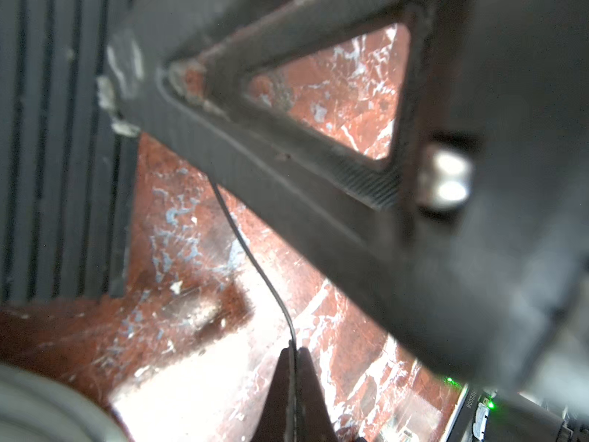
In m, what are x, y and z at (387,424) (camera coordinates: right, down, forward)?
(0.071, 0.144, 0.188)

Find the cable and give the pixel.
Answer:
(261, 272)

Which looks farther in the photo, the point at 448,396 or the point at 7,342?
the point at 448,396

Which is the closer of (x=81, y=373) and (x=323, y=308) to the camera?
(x=81, y=373)

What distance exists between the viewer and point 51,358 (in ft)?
0.24

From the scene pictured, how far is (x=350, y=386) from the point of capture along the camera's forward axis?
0.513 feet

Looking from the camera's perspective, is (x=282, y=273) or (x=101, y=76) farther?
(x=282, y=273)

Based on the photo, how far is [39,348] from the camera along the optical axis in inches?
2.85

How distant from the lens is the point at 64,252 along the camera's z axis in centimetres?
5.2

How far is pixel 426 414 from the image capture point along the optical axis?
0.22 meters

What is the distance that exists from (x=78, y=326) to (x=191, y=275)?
3.5 cm

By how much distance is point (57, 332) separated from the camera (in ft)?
0.24

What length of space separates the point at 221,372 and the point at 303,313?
0.147ft

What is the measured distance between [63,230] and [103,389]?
0.06 meters

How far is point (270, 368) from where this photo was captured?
0.394ft

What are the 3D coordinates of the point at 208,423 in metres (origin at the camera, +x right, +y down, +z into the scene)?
(-0.037, 0.081, 0.106)

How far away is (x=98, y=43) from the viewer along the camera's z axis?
5.1 centimetres

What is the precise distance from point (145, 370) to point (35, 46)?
92 millimetres
